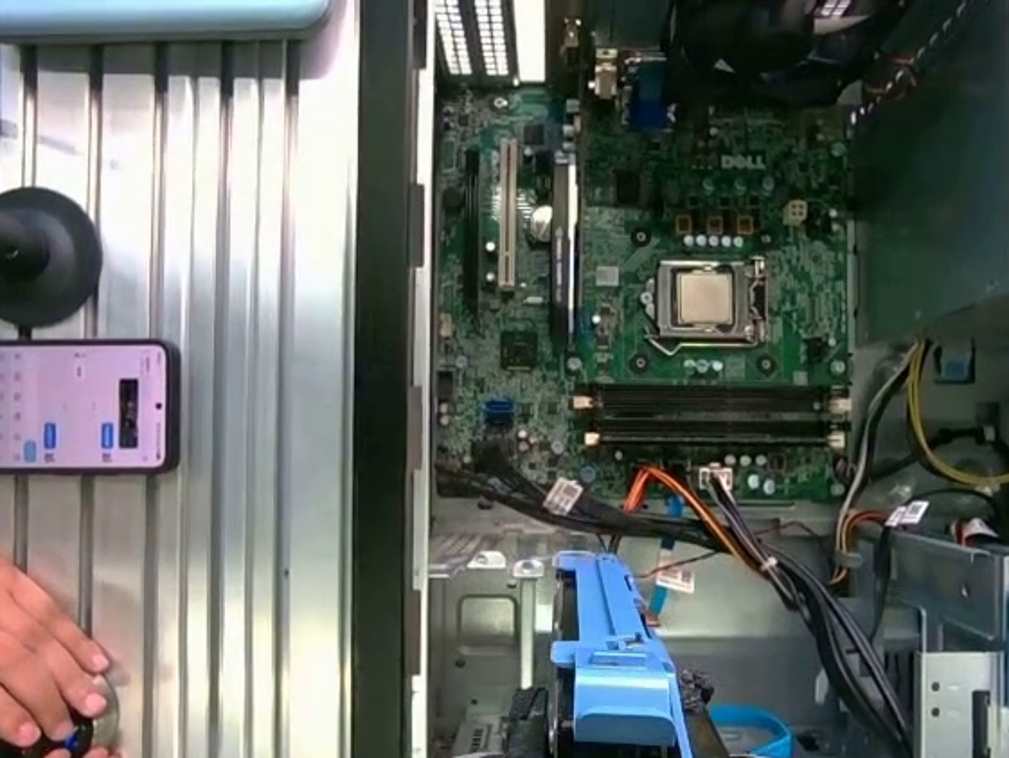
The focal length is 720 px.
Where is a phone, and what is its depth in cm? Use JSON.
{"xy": [81, 406], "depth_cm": 41.6}
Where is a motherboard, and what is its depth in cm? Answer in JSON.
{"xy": [641, 296], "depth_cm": 41.6}
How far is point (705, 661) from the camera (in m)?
0.436
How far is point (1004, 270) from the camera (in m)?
0.287
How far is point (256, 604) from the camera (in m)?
0.431
